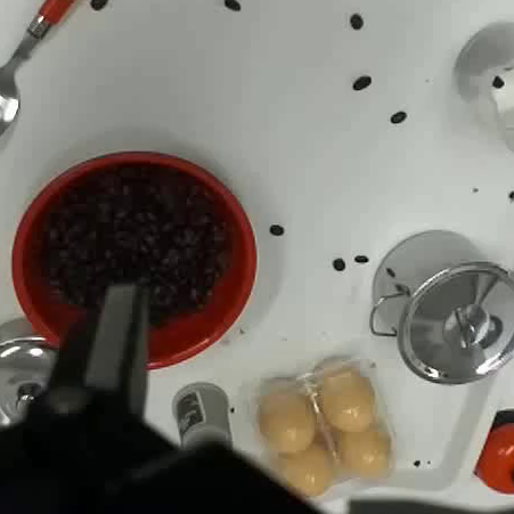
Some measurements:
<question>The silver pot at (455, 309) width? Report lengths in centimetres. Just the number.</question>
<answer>11.5</answer>
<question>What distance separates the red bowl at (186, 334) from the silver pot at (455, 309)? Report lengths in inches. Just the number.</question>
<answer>7.5</answer>
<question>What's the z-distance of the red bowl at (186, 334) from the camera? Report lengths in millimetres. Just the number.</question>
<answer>589</answer>
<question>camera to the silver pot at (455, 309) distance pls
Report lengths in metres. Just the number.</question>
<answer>0.585</answer>
